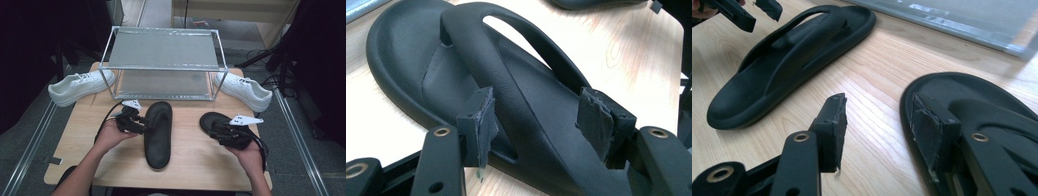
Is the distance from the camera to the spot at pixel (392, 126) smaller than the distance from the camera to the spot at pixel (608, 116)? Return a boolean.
False

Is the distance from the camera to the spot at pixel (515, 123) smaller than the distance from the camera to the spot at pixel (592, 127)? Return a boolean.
False

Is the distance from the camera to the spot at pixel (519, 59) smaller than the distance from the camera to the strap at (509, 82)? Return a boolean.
False

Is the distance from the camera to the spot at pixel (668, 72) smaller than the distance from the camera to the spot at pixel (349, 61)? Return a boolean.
False

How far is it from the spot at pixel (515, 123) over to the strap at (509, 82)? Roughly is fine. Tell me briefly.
Approximately 28mm.

